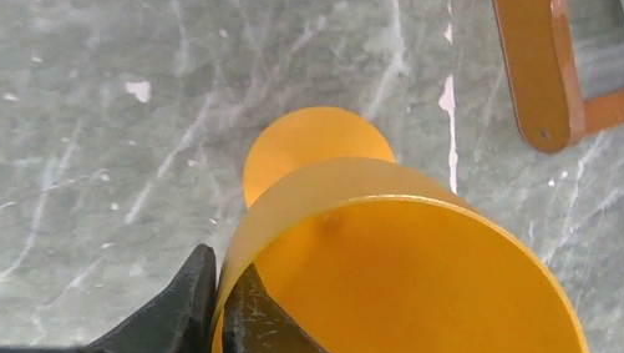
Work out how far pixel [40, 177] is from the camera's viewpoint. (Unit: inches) 10.2 in.
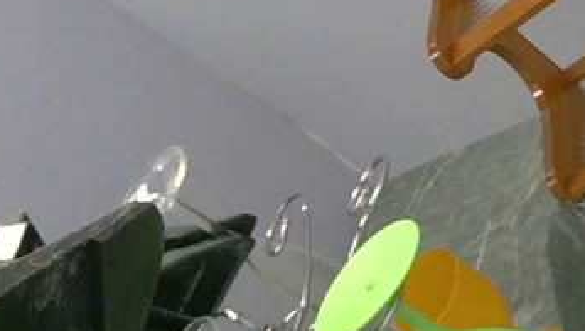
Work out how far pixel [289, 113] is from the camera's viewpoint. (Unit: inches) 44.8 in.
